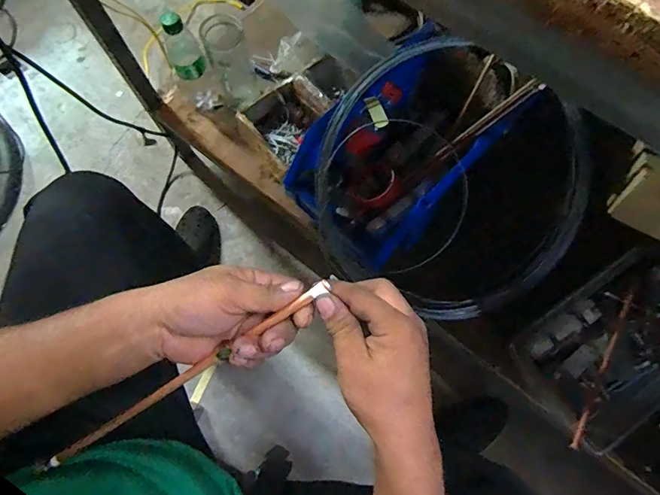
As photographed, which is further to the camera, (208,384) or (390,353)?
(208,384)

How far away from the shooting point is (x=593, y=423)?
630mm

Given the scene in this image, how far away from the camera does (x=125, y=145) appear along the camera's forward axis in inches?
42.04

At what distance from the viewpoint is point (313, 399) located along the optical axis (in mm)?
889

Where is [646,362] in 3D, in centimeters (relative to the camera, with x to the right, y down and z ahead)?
(47.5, 17.2, 65.1)

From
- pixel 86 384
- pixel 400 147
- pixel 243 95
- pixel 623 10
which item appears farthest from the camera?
pixel 243 95

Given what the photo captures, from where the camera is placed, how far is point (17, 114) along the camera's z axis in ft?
3.515

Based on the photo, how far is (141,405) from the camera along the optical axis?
14.36 inches

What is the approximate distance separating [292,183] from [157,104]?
0.360 m

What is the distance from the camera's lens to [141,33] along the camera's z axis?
1187 millimetres

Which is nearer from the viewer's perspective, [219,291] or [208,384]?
[219,291]

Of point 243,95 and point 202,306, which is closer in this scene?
point 202,306

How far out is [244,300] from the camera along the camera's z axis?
13.09 inches

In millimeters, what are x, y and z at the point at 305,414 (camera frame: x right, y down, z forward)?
(-50, 339, 878)

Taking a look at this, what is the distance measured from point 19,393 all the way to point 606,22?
1.383 feet

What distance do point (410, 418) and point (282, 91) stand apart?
2.055 ft

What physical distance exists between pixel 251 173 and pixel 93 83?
66.2 centimetres

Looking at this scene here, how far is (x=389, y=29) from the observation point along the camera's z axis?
2.885 feet

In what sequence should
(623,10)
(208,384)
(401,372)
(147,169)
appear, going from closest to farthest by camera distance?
(623,10) < (401,372) < (208,384) < (147,169)

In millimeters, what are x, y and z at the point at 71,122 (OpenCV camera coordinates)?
(-645, -310, 1083)

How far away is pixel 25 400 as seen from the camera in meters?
0.337

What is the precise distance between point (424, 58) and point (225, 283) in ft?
1.810

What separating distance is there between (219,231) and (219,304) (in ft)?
2.301
